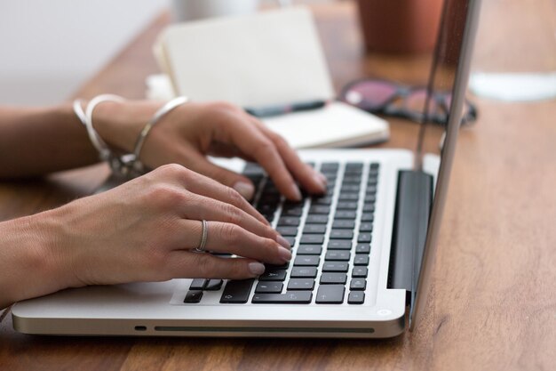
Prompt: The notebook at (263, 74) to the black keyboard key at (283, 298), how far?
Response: 36.1 centimetres

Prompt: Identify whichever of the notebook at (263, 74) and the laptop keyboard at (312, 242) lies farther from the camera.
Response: The notebook

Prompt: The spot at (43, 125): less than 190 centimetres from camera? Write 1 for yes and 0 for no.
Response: 1

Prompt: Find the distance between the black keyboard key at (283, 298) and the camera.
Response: 75.6 centimetres

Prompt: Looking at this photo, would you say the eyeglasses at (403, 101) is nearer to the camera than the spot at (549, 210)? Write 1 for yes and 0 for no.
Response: 0

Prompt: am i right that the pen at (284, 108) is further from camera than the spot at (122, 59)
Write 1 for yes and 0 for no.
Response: 0

